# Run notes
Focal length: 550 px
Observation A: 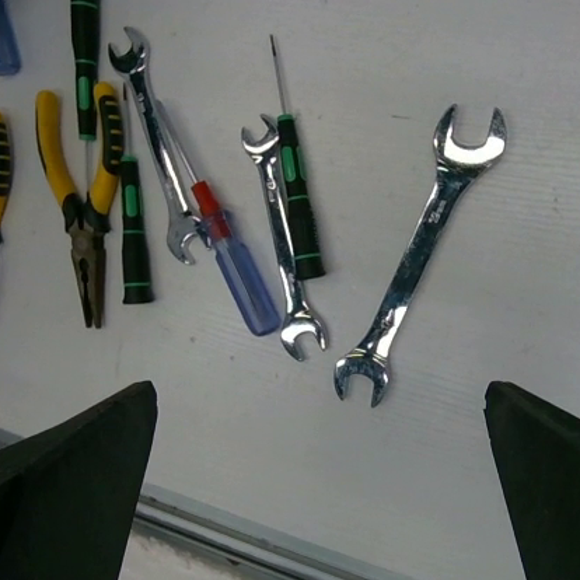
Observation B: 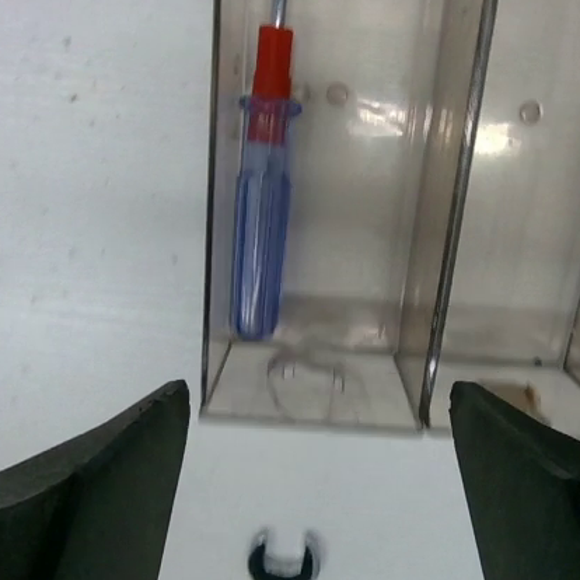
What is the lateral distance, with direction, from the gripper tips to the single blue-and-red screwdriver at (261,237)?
left by 2.3 centimetres
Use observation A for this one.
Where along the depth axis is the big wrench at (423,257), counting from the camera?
roughly 31.0 centimetres
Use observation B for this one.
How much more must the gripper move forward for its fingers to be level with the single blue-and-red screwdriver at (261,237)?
roughly 9.1 centimetres
